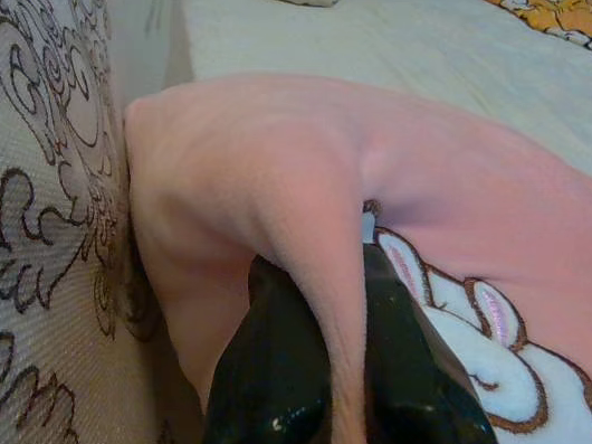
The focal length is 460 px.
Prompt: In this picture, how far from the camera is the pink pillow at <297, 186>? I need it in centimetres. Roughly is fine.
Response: 8 cm or so.

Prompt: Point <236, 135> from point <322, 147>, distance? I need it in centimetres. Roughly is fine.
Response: About 2 cm apart.

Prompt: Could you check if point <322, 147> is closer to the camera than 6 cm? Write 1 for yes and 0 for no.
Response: 0

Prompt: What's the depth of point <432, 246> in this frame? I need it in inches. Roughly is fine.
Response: That's 5 in.

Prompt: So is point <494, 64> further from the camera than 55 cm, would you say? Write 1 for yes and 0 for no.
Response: 1

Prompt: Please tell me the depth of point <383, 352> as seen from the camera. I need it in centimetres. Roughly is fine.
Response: It's roughly 6 cm from the lens.

